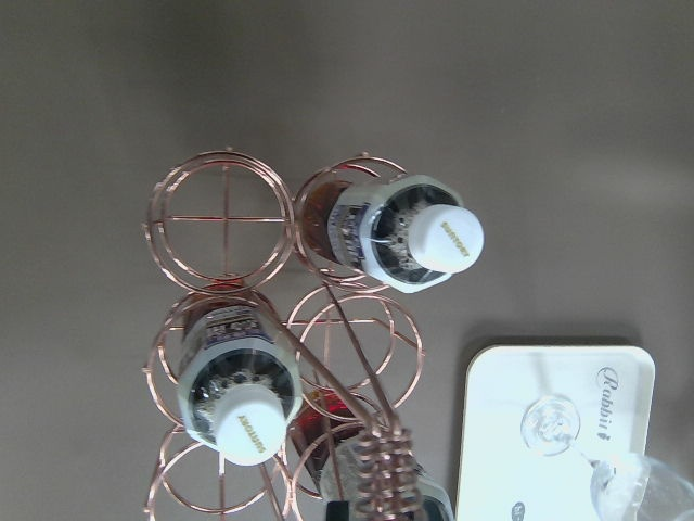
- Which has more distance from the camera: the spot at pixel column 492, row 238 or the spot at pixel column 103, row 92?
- The spot at pixel column 492, row 238 is the farther one.
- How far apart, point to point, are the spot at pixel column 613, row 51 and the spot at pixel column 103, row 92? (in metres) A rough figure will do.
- approx 0.50 m
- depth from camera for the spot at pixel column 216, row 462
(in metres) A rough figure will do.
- Approximately 0.51 m.
